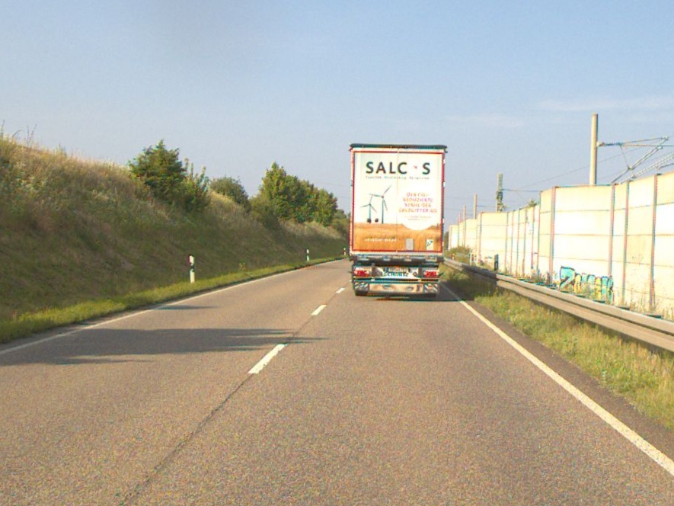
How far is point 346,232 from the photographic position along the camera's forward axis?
32249 mm

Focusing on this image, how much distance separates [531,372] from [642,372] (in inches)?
62.7

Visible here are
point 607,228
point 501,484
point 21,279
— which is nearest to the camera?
point 501,484

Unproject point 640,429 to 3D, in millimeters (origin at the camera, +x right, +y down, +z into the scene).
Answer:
(2585, 1428, 10341)

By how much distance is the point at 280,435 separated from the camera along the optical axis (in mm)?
10058

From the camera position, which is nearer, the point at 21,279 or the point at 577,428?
the point at 577,428

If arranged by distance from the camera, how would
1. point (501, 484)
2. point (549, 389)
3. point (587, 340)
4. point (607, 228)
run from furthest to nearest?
point (607, 228) > point (587, 340) > point (549, 389) > point (501, 484)

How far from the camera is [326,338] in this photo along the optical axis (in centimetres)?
2007

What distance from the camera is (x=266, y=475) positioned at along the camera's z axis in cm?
835

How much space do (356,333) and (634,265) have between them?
2697 centimetres

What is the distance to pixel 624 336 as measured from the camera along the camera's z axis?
17.6m

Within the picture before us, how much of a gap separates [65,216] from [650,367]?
103ft

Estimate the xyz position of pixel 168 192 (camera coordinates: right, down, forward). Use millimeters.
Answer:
(-9633, -3323, 71275)

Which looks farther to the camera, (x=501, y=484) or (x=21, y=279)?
(x=21, y=279)

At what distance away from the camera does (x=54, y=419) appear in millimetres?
10844

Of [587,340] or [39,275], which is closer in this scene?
[587,340]

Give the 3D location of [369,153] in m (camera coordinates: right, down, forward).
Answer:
(0.88, -2.50, 32.35)

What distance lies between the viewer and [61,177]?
52215mm

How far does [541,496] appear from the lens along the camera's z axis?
24.6 feet

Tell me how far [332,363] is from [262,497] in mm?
8331

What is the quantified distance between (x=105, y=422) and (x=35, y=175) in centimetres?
3882

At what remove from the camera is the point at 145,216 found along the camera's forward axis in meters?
59.0

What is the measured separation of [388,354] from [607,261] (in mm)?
35486
